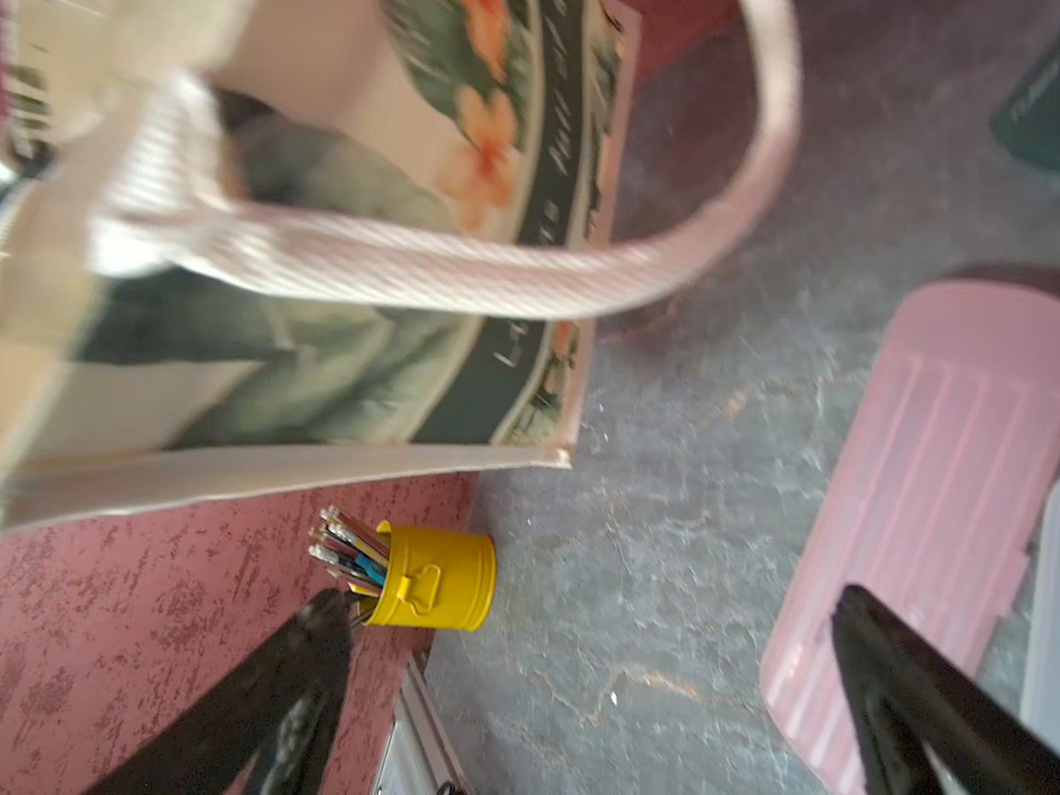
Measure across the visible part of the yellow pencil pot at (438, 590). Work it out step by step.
Actual span ≈ 11.3 cm
Opposite edges: (386, 574), (494, 587)
Span in the image = √((494 - 386)² + (587 - 574)²) = 109 px
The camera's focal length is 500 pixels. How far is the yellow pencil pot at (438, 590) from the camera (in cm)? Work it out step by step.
Depth = focal length × actual span / span in the image = 500 × 11.3 / 109 = 51.8 cm
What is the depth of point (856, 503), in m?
0.251
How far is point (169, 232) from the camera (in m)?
0.103
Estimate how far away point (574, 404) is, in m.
0.266
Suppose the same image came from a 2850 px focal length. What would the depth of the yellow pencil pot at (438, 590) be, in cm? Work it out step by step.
Depth = focal length × actual span / span in the image = 2850 × 11.3 / 109 = 295.5 cm
